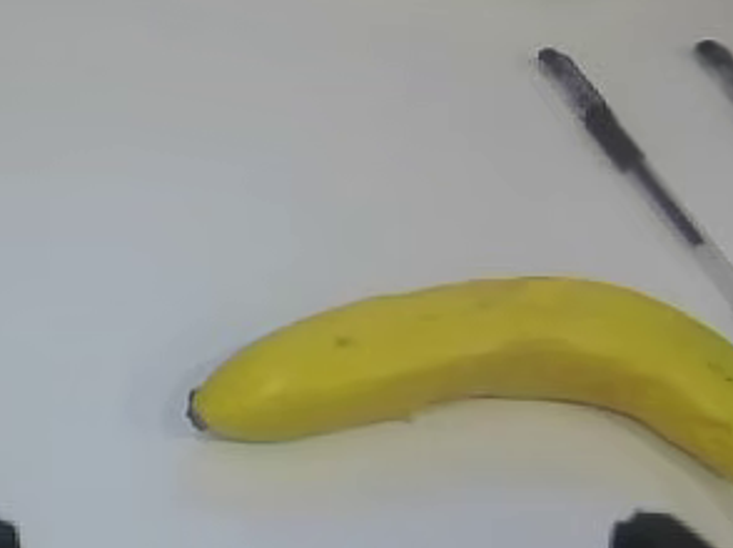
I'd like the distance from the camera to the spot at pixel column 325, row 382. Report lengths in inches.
approx. 14.6 in
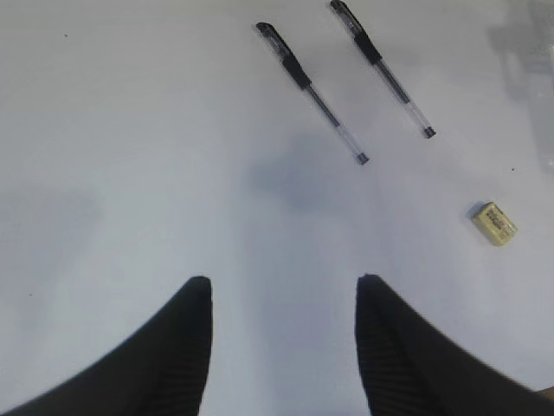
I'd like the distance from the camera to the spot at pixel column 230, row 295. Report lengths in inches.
approx. 12.8 in
